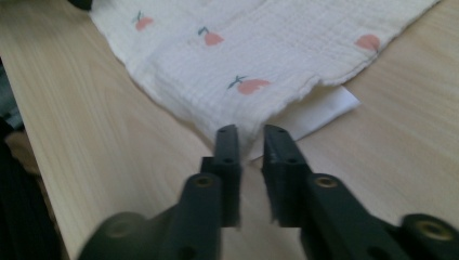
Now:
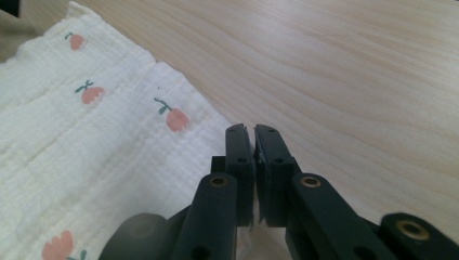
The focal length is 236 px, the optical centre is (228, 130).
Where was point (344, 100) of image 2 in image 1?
out of view
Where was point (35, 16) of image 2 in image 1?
out of view
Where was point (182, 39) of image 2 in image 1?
out of view
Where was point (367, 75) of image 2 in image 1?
out of view
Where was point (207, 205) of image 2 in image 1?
on the gripper
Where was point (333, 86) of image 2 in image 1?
out of view
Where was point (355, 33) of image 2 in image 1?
out of view
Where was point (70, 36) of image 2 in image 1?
out of view
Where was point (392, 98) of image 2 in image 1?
out of view
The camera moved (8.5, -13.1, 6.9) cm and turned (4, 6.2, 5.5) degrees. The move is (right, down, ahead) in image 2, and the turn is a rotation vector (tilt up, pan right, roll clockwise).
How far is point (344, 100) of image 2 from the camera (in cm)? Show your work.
In image 1: out of view, so can't triangulate
Depth ≈ 14.3 cm
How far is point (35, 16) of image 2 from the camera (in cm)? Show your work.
In image 1: out of view, so can't triangulate
Depth ≈ 25.1 cm
